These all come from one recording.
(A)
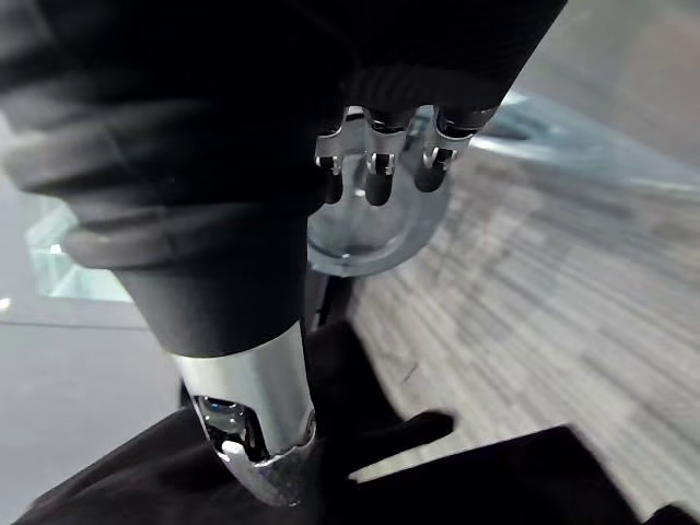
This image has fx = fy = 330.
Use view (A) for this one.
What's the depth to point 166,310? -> 0.061 m
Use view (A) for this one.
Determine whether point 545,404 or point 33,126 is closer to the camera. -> point 33,126
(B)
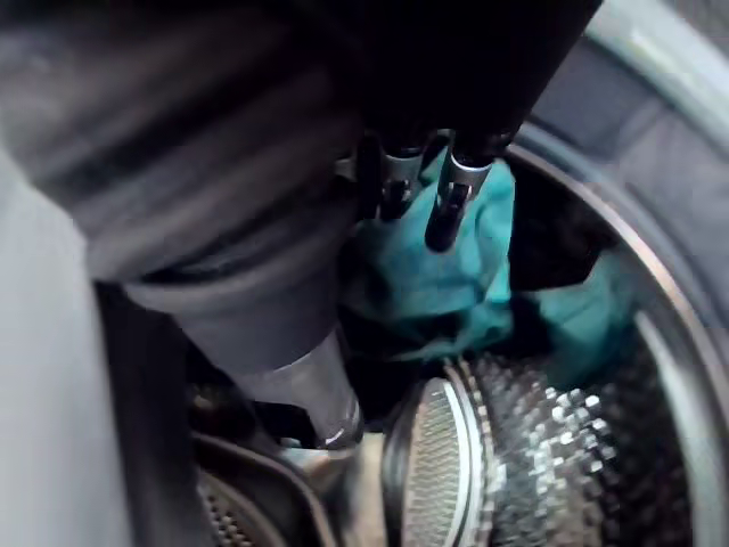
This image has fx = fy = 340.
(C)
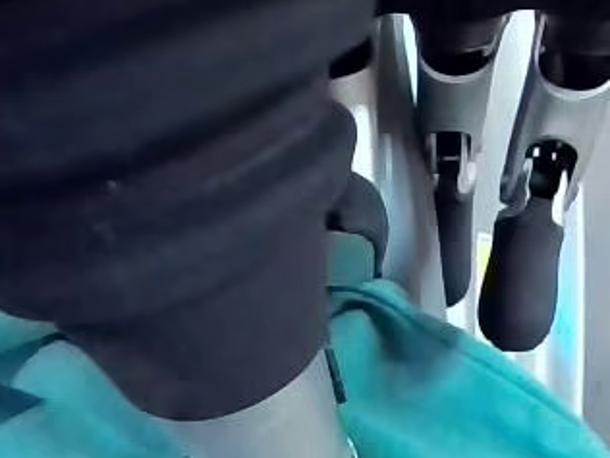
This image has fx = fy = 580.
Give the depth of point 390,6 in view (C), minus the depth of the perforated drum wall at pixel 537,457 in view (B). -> -0.034 m
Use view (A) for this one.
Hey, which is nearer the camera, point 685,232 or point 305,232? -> point 305,232
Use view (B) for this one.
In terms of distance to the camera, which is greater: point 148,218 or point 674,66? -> point 674,66
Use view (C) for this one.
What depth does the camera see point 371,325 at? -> 0.116 m
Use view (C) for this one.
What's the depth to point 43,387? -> 0.092 m
